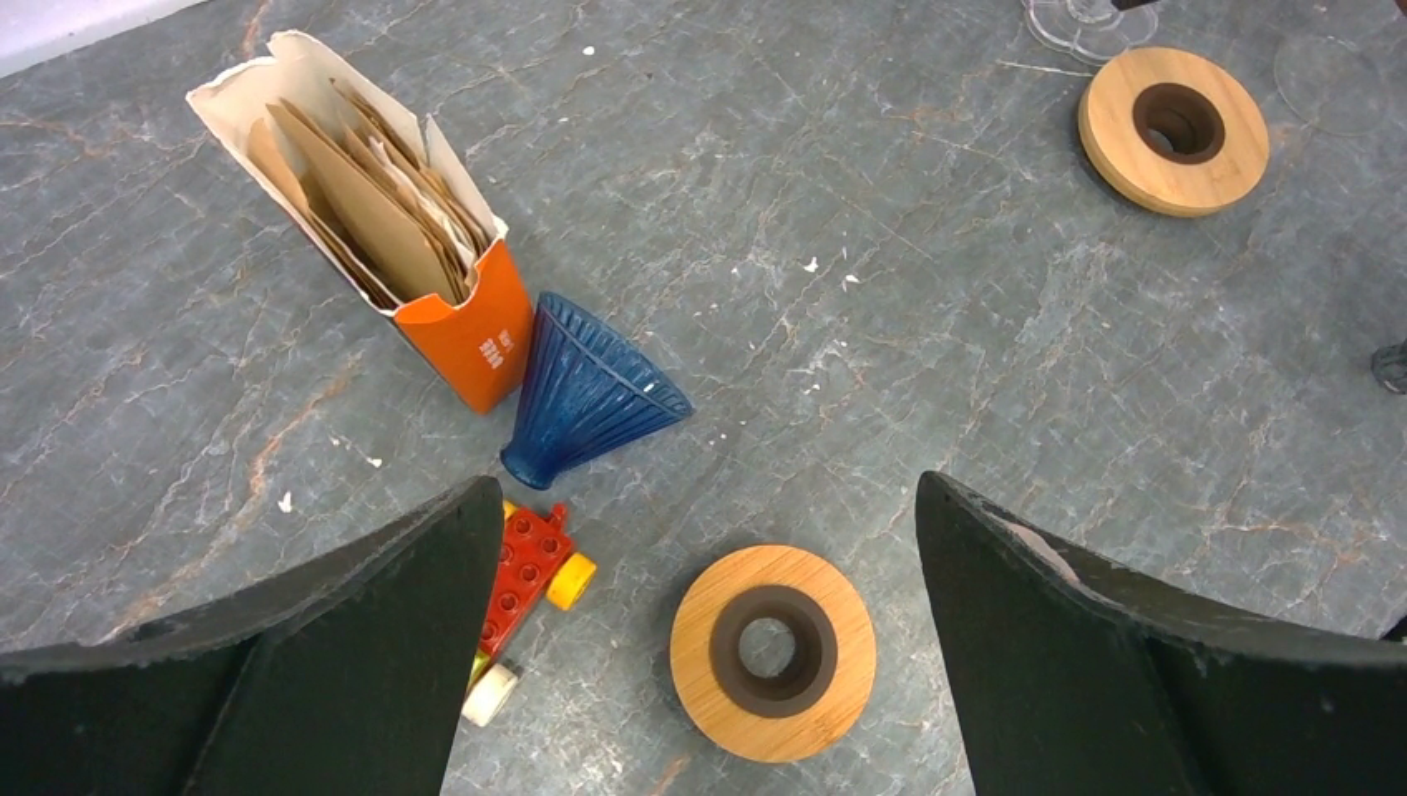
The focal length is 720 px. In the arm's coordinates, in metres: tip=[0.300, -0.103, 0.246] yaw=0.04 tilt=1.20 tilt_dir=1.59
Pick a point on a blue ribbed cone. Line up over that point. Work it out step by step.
Blue ribbed cone: pixel (598, 398)
Going straight down, the gripper lands at: (686, 579)
Gap right in the image: about -0.042 m
Gap up in the image: about 0.075 m
Image right, in the arm's axes = (cos(yaw), sin(yaw)) = (cos(0.04), sin(0.04)) = (0.999, 0.040)
Image up, in the arm's axes = (-sin(yaw), cos(yaw)) = (-0.040, 0.999)
Move = gap right * image right + gap up * image up = -0.042 * (0.999, 0.040) + 0.075 * (-0.040, 0.999) = (-0.045, 0.073) m
Target = tip + move = (0.300, -0.103) + (-0.045, 0.073) = (0.255, -0.030) m
Distance to move = sqrt((-0.045)^2 + 0.073^2) = 0.086 m
Lined up before moving (within 0.02 m)? 0.086 >= 0.02, so no
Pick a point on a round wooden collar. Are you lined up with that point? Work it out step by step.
Round wooden collar: pixel (778, 717)
Going straight down, the gripper lands at: (686, 579)
Gap right in the image: about 0.043 m
Gap up in the image: about -0.066 m
Image right, in the arm's axes = (cos(yaw), sin(yaw)) = (cos(0.04), sin(0.04)) = (0.999, 0.040)
Image up, in the arm's axes = (-sin(yaw), cos(yaw)) = (-0.040, 0.999)
Move = gap right * image right + gap up * image up = 0.043 * (0.999, 0.040) + (-0.066) * (-0.040, 0.999) = (0.046, -0.064) m
Target = tip + move = (0.300, -0.103) + (0.046, -0.064) = (0.346, -0.167) m
Distance to move = sqrt(0.046^2 + (-0.064)^2) = 0.079 m
Lined up (within 0.02 m)? 0.079 >= 0.02, so no
